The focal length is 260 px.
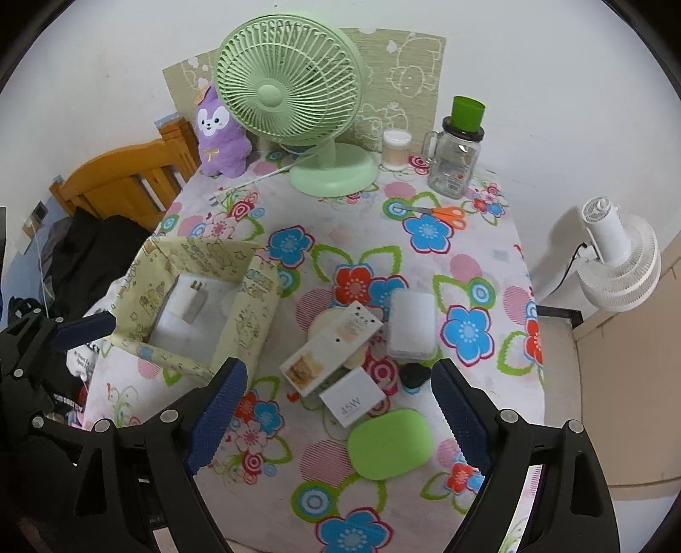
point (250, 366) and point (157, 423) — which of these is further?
point (250, 366)

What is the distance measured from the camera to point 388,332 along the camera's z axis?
32.1 centimetres

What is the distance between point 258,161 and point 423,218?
0.389 m

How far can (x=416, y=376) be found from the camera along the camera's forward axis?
0.287 m

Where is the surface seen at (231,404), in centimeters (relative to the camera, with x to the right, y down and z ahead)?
(-4.3, 4.5, 9.2)

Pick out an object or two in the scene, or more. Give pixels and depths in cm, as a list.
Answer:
- long white carton (332, 346): 28.4 cm
- white rectangular box (412, 323): 29.3 cm
- pale yellow fabric box (251, 315): 26.3 cm
- white plug charger (189, 304): 31.9 cm
- green case (389, 442): 24.9 cm

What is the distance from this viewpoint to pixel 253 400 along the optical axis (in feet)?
0.935

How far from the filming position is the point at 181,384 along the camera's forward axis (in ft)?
0.969

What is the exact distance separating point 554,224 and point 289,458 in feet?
2.830

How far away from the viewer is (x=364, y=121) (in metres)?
0.465

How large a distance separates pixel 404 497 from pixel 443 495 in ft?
0.155

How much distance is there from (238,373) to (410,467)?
239 mm

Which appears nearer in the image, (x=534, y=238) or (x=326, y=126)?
(x=326, y=126)

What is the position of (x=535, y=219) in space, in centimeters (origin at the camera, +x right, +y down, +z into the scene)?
(56.7, -20.6, 57.6)

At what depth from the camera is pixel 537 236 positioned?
0.627 meters

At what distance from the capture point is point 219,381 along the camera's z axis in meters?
0.091

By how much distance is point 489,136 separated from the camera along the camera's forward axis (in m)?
0.425

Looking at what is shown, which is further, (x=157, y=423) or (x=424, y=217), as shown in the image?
(x=424, y=217)
